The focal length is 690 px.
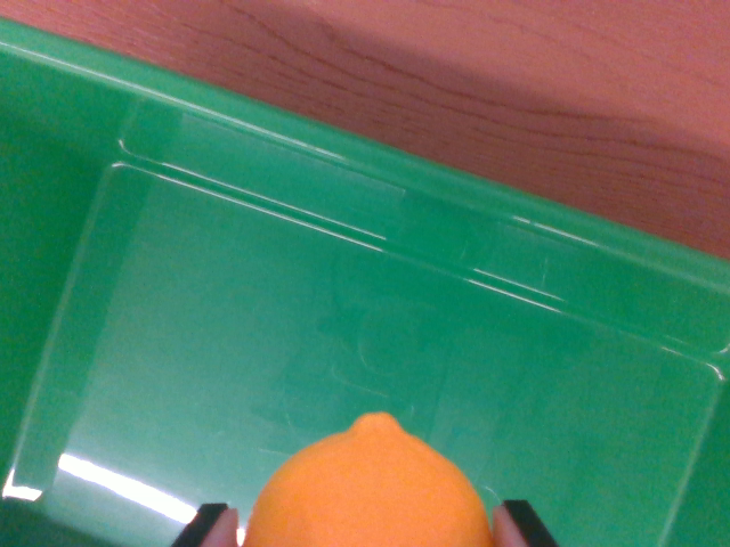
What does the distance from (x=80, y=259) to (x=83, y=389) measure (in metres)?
0.070

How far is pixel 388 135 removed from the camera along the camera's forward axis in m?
0.371

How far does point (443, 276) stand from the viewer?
37.1 cm

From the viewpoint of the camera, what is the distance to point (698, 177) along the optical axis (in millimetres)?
367

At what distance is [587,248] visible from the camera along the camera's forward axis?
24.5cm

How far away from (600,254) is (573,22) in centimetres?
17.5

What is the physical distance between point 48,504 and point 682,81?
15.90 inches

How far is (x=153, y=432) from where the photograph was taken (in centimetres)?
37.7

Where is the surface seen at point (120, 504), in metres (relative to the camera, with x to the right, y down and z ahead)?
(-0.134, 0.120, 0.379)

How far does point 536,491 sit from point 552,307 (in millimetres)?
99

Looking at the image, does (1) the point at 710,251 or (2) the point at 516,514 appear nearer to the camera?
(2) the point at 516,514

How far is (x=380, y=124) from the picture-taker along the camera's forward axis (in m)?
0.371

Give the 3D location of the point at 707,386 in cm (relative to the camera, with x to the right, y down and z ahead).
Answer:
(17.7, 5.5, 37.0)

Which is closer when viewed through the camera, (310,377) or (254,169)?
(254,169)

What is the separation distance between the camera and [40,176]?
0.328 metres

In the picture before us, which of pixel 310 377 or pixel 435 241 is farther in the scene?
pixel 310 377

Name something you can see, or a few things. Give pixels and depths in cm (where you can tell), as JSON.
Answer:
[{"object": "green plastic bin", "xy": [378, 342], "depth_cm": 37.3}, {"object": "reddish-brown wooden table", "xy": [514, 79], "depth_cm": 36.8}, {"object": "orange fruit", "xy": [366, 489]}]

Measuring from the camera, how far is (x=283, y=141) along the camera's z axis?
0.241 meters
